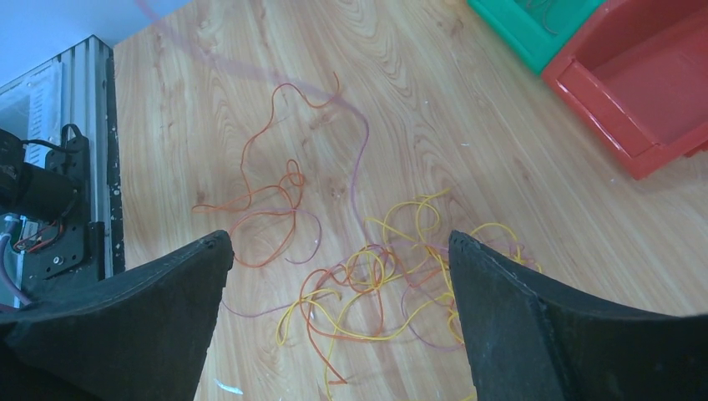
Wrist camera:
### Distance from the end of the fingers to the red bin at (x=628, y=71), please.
Around 33.9 centimetres.

